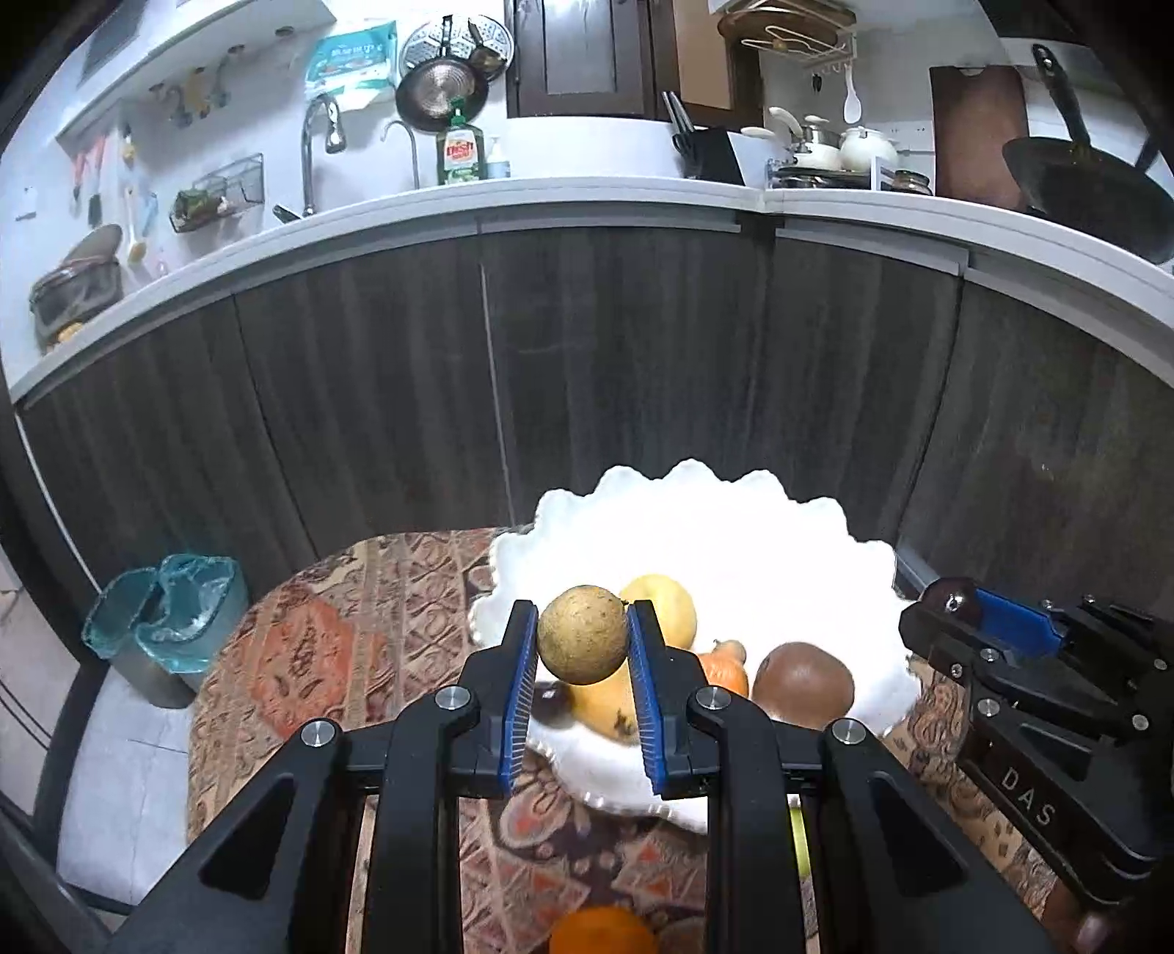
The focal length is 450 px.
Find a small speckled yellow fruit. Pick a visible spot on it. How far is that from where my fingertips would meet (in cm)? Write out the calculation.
Where the fingertips would meet: pixel (581, 616), depth ~ 13.1 cm
Small speckled yellow fruit: pixel (580, 627), depth ~ 10.5 cm
Forward = object depth - fingertip depth = 10.5 - 13.1 = -2.6 cm
Right of the fingertips ~ 0.0 cm
Down from the fingertips ~ -0.4 cm
Distance = sqrt(forward**2 + right**2 + down**2) = sqrt((-2.6)**2 + 0.0**2 + (-0.4)**2) = 2.6 cm
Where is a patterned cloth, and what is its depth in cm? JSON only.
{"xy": [368, 627], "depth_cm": 31.5}
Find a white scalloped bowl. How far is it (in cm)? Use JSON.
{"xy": [768, 568], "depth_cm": 33.4}
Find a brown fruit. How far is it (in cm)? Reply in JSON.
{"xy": [800, 684], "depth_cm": 21.3}
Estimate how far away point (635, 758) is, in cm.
22.7
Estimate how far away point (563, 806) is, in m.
0.210
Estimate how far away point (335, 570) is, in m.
0.368
